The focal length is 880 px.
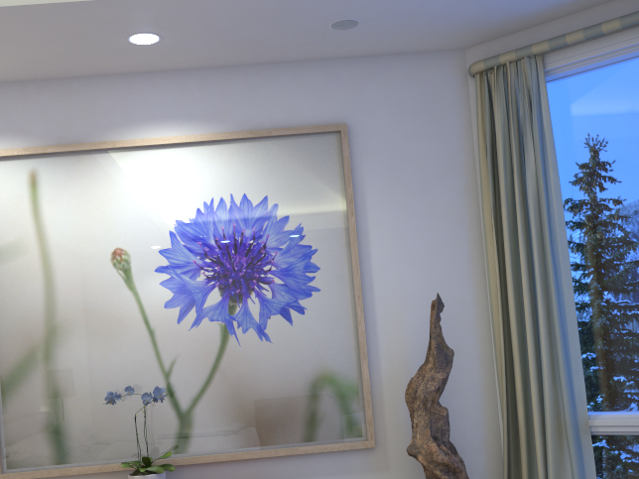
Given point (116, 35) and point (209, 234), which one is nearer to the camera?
point (116, 35)

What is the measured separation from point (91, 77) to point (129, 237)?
74cm

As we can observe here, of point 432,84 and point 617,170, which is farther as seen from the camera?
point 432,84

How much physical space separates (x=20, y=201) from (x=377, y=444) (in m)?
1.93

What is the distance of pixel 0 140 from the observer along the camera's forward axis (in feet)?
13.0

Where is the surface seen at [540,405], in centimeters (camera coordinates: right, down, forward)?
(94, 71, 372)

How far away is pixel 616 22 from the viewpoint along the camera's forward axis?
3.59 metres

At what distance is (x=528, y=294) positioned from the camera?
3.77m

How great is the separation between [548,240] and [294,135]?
3.98 feet

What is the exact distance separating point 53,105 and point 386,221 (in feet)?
5.20

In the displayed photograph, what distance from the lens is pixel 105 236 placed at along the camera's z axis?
3917 mm

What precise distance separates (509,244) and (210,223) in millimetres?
1319

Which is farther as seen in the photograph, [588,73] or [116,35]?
[588,73]

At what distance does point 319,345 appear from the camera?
3.91m

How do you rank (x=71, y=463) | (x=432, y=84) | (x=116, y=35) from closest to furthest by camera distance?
(x=116, y=35)
(x=71, y=463)
(x=432, y=84)

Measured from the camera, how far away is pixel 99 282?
3.89 meters

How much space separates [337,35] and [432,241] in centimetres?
99

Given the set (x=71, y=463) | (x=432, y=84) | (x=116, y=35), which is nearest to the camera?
(x=116, y=35)

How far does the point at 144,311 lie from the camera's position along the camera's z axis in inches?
153

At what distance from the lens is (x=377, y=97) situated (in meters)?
4.07

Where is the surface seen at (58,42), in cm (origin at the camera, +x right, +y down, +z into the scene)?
(-104, -78, 356)

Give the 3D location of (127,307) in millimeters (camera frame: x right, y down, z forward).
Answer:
(-854, 304, 3881)

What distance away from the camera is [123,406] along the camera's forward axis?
3.83 metres
